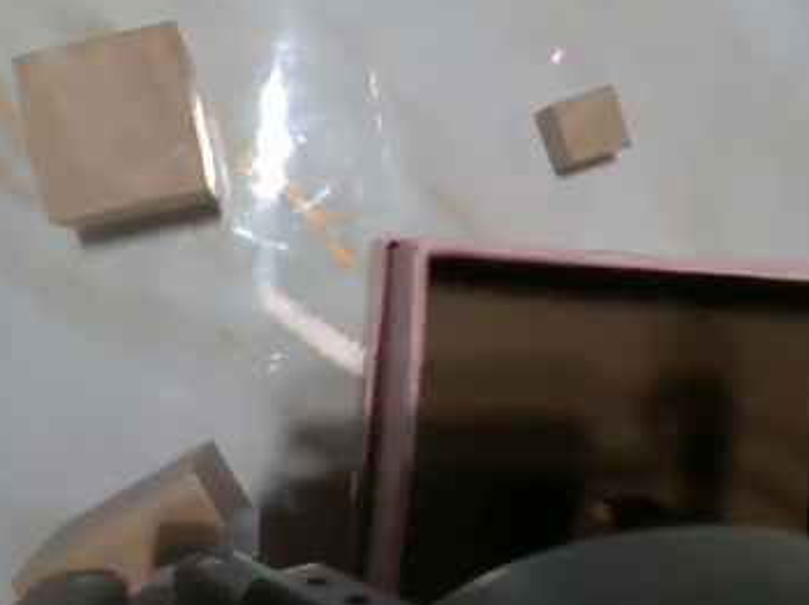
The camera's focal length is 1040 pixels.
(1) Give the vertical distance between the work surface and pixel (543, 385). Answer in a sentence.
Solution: It's 0.0cm up.
